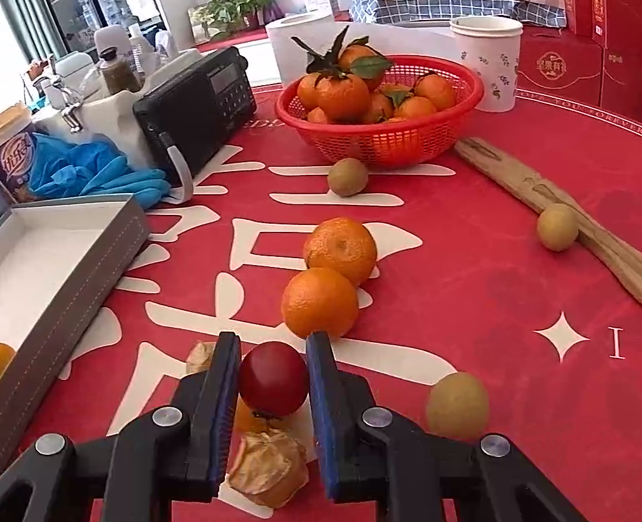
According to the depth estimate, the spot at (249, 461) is 0.126 m from the camera.
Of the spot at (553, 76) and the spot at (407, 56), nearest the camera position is the spot at (407, 56).
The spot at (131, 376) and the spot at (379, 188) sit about 0.204 m from each other.
